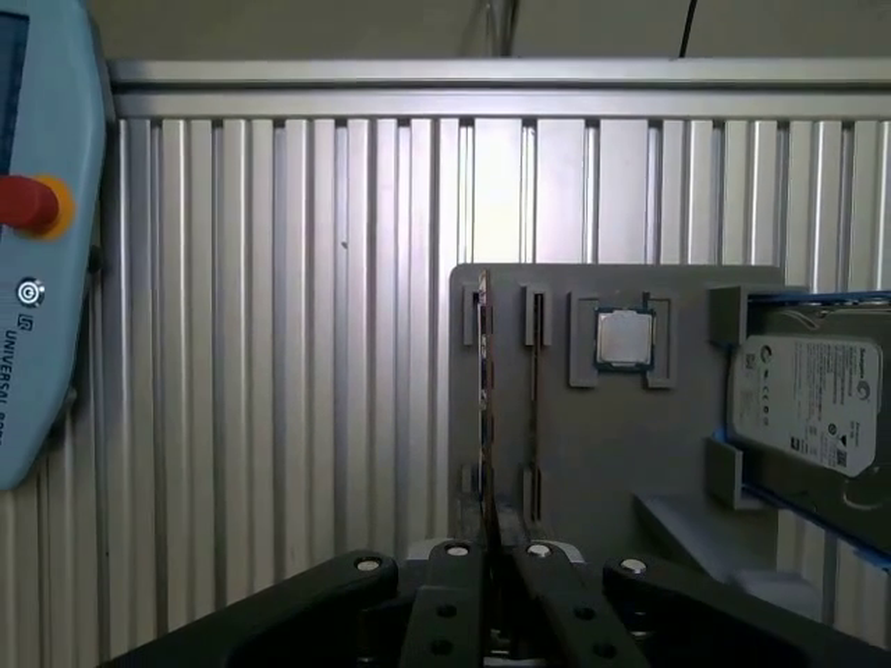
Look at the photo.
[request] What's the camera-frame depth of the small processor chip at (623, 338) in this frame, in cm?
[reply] 32.6 centimeters
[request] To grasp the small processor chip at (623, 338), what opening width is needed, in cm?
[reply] 3.3 centimeters
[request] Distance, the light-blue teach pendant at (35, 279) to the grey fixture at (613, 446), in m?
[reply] 0.355 meters
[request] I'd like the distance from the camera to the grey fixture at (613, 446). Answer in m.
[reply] 0.341 meters
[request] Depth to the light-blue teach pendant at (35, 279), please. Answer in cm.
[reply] 31.2 centimeters
